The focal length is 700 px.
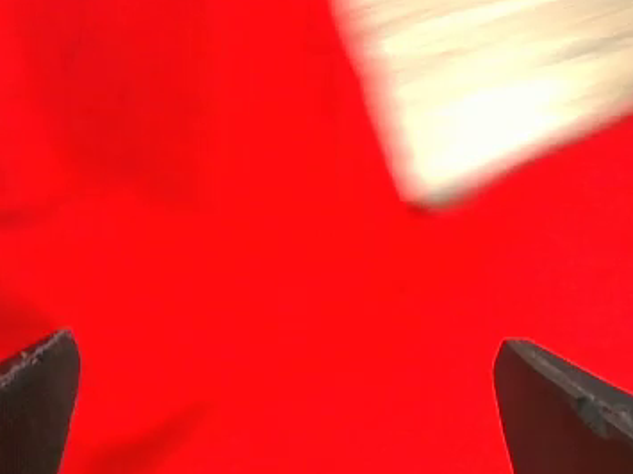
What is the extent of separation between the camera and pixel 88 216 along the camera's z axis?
252 mm

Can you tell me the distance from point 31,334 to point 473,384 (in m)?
0.173

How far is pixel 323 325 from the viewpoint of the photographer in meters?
0.272

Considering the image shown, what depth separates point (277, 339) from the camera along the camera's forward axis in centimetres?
27.1

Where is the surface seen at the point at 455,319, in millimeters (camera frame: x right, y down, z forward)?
(55, 33, 277)

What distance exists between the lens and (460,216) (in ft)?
0.886

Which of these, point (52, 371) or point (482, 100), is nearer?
point (52, 371)

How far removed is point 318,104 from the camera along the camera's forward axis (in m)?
0.254

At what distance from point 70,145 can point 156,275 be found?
55 mm

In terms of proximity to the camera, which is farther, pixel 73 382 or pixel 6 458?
pixel 73 382

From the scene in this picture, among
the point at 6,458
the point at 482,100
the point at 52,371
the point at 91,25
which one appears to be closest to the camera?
the point at 6,458

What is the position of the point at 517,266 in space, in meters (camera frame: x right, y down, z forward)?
(0.079, 0.012, 0.277)

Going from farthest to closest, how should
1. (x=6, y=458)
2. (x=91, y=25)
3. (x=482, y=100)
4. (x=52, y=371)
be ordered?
(x=482, y=100)
(x=91, y=25)
(x=52, y=371)
(x=6, y=458)

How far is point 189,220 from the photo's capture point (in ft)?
0.843

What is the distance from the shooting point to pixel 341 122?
25.7 cm

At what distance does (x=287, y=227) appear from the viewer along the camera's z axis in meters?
0.262

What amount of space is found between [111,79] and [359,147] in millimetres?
91

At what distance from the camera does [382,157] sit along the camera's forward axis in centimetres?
26.1

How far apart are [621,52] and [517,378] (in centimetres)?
18.0

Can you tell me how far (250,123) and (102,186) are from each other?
58 mm

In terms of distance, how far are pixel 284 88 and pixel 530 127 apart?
0.309ft

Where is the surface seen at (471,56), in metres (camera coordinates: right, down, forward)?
(0.057, -0.066, 0.258)

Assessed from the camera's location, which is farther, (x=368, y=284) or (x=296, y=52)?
(x=368, y=284)
